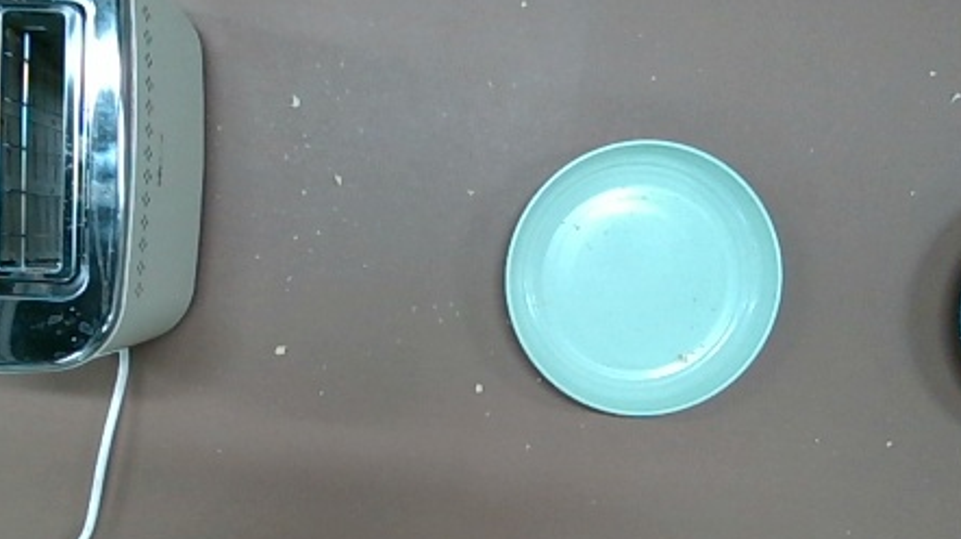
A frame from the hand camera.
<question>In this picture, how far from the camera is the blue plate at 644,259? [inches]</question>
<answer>24.2 in</answer>
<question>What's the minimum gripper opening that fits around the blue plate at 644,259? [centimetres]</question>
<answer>19.7 cm</answer>
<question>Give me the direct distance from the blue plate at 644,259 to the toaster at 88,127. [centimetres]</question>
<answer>39.0 cm</answer>
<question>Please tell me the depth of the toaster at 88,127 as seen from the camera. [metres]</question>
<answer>0.446 m</answer>
